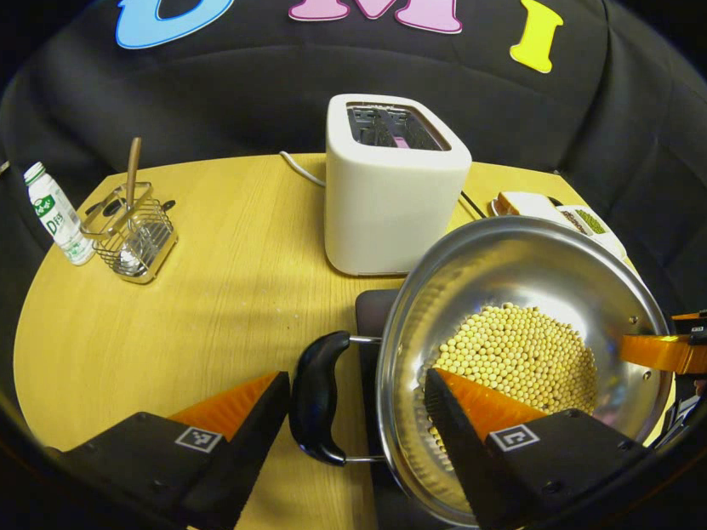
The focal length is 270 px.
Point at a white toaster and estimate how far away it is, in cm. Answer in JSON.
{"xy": [396, 152], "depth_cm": 19.3}
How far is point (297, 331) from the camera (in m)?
0.257
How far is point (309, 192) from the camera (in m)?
0.429
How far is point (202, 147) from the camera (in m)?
0.514
